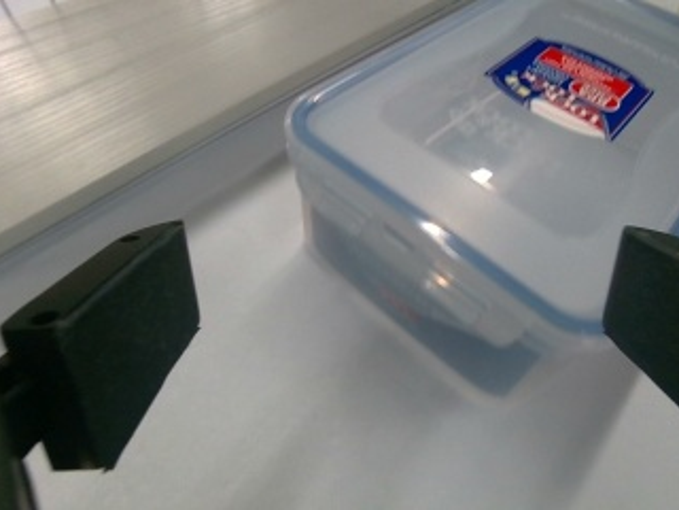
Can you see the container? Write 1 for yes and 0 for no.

1

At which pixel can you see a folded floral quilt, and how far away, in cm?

I don't see any folded floral quilt in this image.

